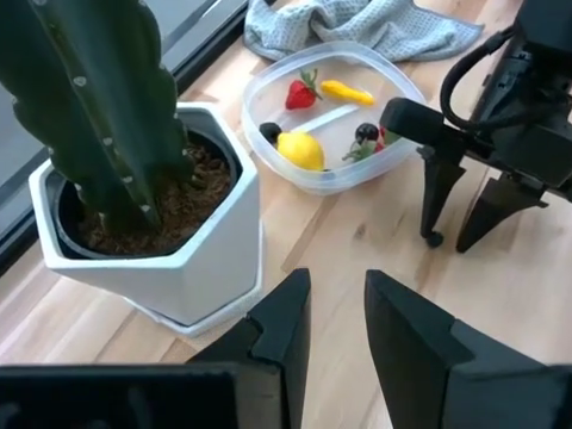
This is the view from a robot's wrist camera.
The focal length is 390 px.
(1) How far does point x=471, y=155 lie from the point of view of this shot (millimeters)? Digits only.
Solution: 321
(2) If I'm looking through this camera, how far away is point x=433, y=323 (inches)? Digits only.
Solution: 2.8
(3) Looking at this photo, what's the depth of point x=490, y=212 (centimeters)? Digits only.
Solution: 33.2
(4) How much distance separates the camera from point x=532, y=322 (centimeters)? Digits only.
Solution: 33.5
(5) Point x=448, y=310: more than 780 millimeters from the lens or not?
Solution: No
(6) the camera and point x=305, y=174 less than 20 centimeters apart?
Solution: No
